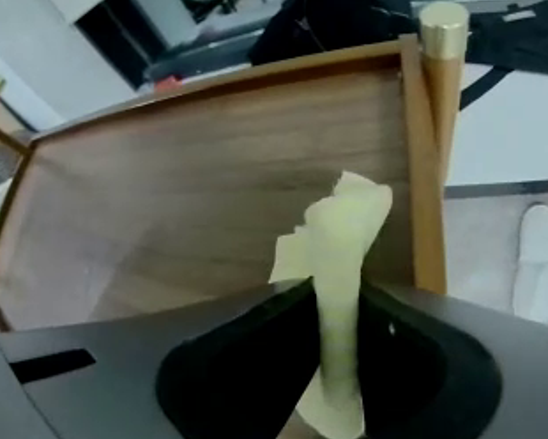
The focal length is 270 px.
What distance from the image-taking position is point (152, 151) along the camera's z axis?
0.23m

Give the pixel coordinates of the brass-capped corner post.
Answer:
(442, 30)

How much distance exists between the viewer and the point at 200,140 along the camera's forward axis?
0.672 ft

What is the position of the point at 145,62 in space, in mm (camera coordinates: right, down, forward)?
(-512, -552, 887)

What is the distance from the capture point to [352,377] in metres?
0.11

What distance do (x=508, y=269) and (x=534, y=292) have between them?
0.09 metres

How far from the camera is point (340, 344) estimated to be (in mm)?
107

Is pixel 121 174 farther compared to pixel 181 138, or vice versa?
pixel 121 174

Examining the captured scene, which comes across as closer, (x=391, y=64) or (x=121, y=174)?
(x=391, y=64)

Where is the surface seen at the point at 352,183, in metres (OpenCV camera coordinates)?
(0.037, -0.016, 0.122)

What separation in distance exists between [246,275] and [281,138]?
8.4cm

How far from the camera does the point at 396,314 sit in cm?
7.8

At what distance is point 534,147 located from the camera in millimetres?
418

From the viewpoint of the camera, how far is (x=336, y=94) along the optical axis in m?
0.16

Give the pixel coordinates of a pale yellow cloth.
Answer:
(336, 232)

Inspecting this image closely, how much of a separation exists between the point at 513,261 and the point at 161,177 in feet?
2.57

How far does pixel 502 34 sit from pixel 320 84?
0.52 m

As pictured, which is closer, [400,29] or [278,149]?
[278,149]

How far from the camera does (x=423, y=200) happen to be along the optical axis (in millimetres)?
98
